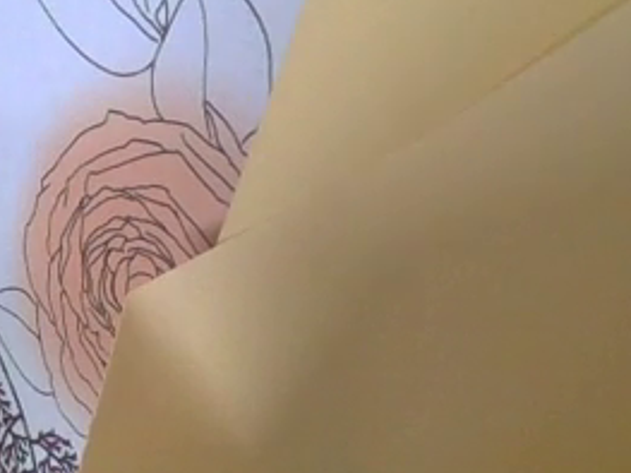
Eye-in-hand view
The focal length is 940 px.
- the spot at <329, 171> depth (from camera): 85 mm
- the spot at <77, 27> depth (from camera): 103 mm
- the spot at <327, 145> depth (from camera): 85 mm
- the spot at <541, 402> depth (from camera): 76 mm
